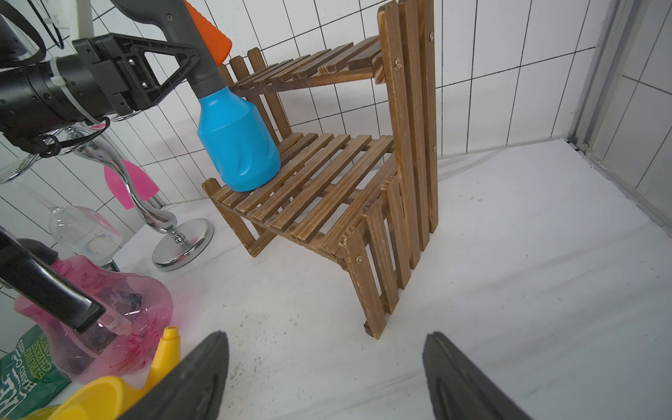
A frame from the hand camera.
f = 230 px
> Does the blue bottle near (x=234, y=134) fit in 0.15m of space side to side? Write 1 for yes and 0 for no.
1
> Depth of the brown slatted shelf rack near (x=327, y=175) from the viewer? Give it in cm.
The brown slatted shelf rack near (x=327, y=175) sits about 32.9cm away.
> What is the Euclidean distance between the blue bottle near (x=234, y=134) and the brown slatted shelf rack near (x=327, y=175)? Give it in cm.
Best guess: 13.4cm.
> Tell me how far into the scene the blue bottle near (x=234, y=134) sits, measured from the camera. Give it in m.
Roughly 0.311m.
